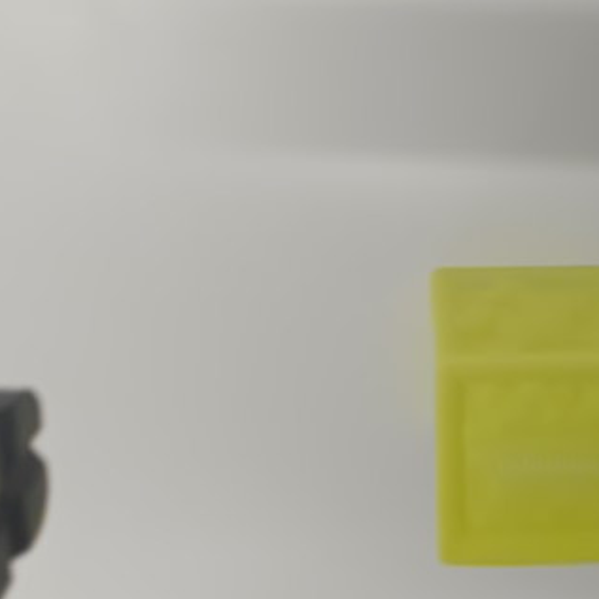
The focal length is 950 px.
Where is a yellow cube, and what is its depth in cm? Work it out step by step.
Pixel: (552, 356)
Edges: (549, 269), (554, 562)
Span in the image = √((554 − 549)² + (562 − 269)²) = 293 px
Physical span ≈ 7.4 cm
Depth = focal length × physical span / span in the image = 950 × 7.4 / 293 = 24.0 cm
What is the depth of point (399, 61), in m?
0.251
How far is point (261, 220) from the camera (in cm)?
26.3
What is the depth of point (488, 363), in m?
0.218
